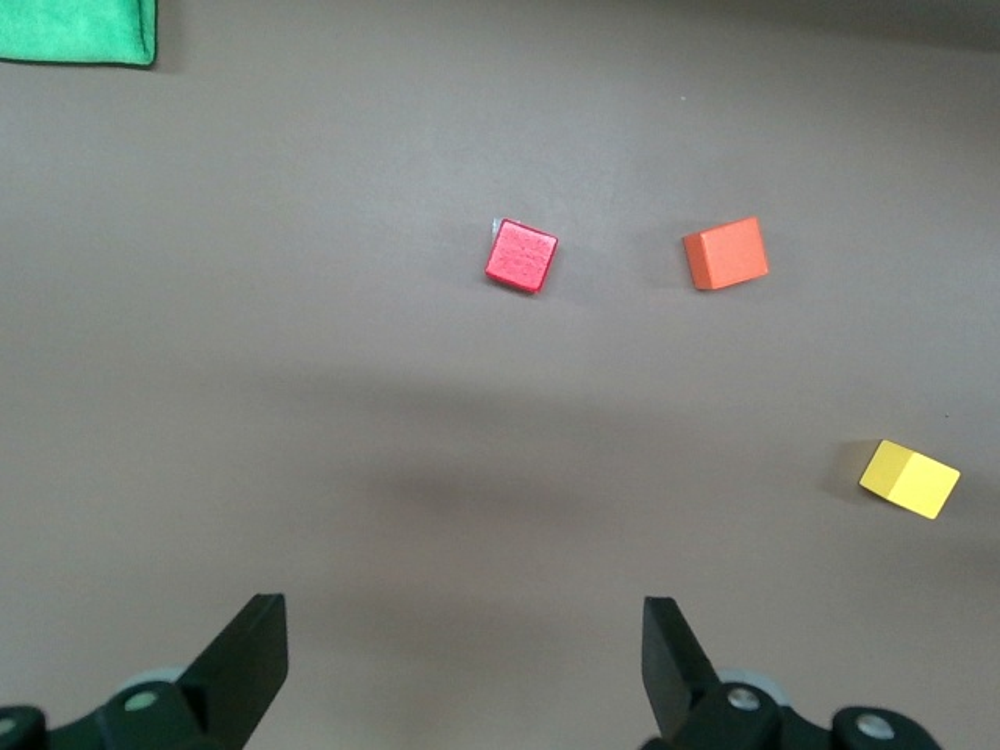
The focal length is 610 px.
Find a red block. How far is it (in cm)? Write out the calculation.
Position in the image: (522, 253)
Edges: (493, 247), (549, 267)
Size in pixels = √((549 − 493)² + (267 − 247)²) = 59 px
Physical size ≈ 5.0 cm
Depth = focal length × physical size ÷ size in pixels = 610 × 5.0 ÷ 59 = 51.7 cm
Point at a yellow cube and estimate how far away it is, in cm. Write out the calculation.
Position in the image: (911, 480)
Edges: (896, 504), (921, 455)
Size in pixels = √((921 − 896)² + (504 − 455)²) = 55 px
Physical size ≈ 4.9 cm
Depth = focal length × physical size ÷ size in pixels = 610 × 4.9 ÷ 55 = 54.3 cm
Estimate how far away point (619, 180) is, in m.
0.540
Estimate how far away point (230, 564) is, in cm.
60.0
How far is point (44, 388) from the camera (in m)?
0.569
